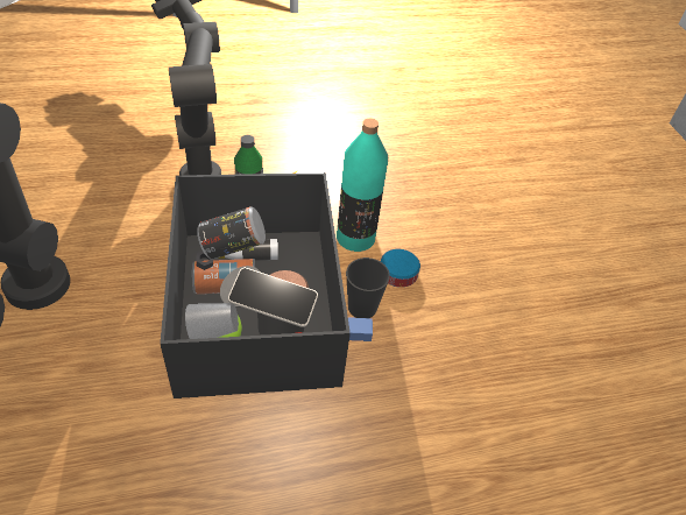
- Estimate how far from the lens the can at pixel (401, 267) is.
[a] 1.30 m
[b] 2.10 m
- a
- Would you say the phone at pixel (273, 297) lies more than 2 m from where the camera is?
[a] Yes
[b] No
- b
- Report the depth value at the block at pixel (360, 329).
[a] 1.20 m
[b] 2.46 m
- a
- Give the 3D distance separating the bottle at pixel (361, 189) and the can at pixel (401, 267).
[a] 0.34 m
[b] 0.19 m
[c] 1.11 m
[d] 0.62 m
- b
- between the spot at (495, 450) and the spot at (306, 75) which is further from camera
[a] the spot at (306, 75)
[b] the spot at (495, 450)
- a
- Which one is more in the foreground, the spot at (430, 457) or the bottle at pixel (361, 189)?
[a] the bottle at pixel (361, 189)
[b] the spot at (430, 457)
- b
